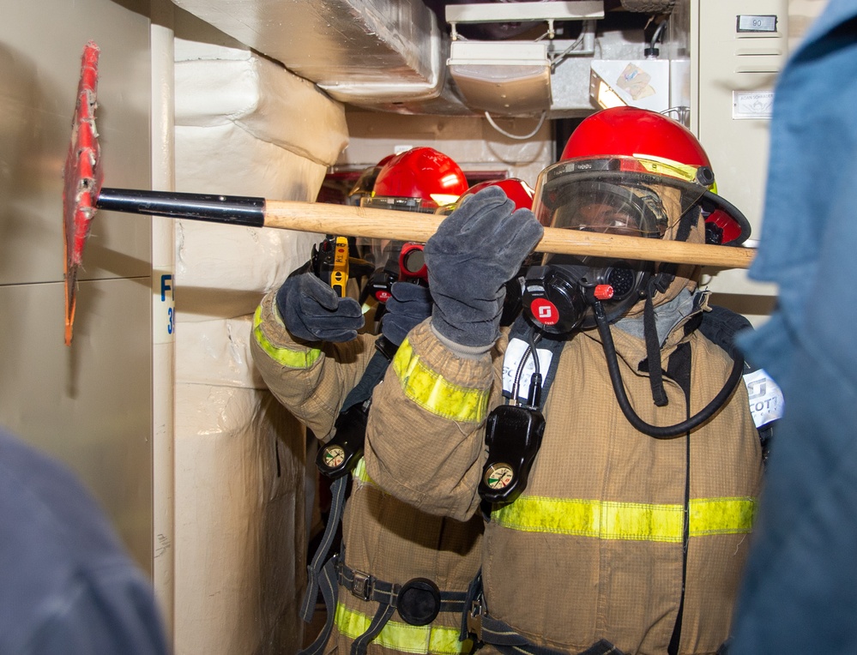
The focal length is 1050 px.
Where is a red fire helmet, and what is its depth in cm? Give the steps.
Location: (639, 167)
Opposite edges: (565, 148), (745, 217)
Apparent size = sqrt((745 - 565)^2 + (217 - 148)^2) = 193 px
True size ≈ 30.9 cm
Depth = focal length * true size / apparent size = 1050 * 30.9 / 193 = 168.1 cm
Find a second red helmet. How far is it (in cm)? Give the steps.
Location: (418, 182)
Opposite edges: (363, 200), (463, 173)
Apparent size = sqrt((463 - 363)^2 + (200 - 173)^2) = 104 px
True size ≈ 24.8 cm
Depth = focal length * true size / apparent size = 1050 * 24.8 / 104 = 250.4 cm
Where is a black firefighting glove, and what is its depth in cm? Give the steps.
Location: (478, 265)
Opposite edges: (454, 342), (502, 189)
Apparent size = sqrt((502 - 454)^2 + (342 - 189)^2) = 160 px
True size ≈ 21.3 cm
Depth = focal length * true size / apparent size = 1050 * 21.3 / 160 = 139.8 cm
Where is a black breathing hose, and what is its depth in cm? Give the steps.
Location: (627, 403)
Opposite edges: (598, 333), (713, 415)
Apparent size = sqrt((713 - 598)^2 + (415 - 333)^2) = 141 px
True size ≈ 20.3 cm
Depth = focal length * true size / apparent size = 1050 * 20.3 / 141 = 151.2 cm
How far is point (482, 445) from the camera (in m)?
1.495
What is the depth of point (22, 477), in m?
0.853
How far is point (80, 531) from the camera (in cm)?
85.3
